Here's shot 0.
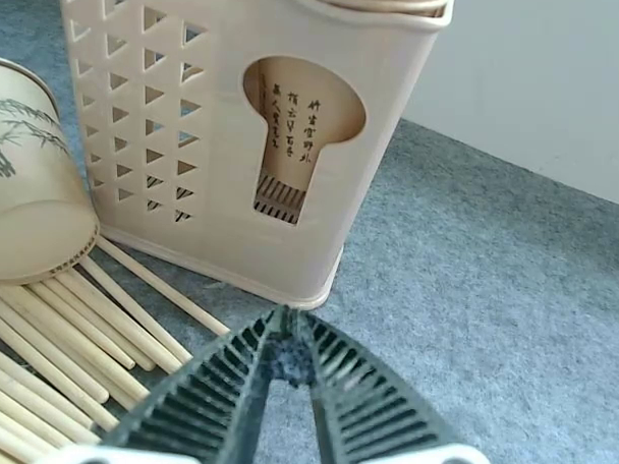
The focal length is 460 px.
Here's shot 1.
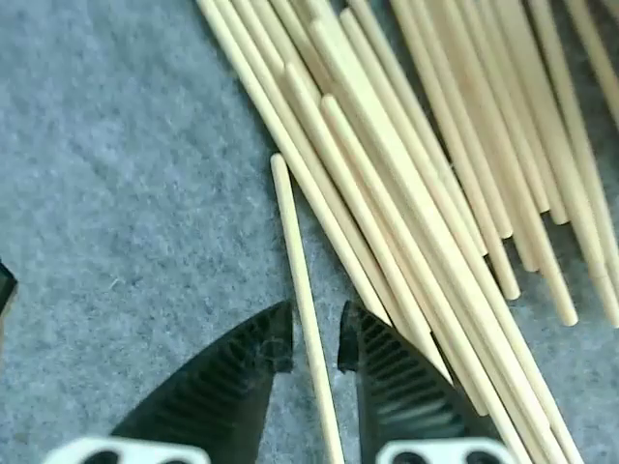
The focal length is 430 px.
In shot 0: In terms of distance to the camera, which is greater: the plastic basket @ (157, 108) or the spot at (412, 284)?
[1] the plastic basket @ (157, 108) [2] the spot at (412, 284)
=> 2
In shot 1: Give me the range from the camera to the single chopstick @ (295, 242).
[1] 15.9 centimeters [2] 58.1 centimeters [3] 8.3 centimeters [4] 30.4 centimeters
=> 1
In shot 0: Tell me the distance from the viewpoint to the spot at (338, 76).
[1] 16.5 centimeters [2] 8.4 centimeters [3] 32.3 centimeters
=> 1
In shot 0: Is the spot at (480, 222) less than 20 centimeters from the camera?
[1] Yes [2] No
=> 2
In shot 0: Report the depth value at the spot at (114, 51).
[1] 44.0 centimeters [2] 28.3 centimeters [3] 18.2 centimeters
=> 3
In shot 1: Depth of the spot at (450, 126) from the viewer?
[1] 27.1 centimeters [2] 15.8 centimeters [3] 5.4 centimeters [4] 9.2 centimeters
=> 2
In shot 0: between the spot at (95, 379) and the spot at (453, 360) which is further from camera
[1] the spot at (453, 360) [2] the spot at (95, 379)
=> 1
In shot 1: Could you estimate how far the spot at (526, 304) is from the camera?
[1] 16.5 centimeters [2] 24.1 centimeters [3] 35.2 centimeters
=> 1
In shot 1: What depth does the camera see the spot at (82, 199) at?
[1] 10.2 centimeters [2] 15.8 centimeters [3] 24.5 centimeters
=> 2
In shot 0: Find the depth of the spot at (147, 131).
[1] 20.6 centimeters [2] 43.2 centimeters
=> 1
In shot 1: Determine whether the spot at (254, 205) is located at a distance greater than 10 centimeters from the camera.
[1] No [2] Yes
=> 2
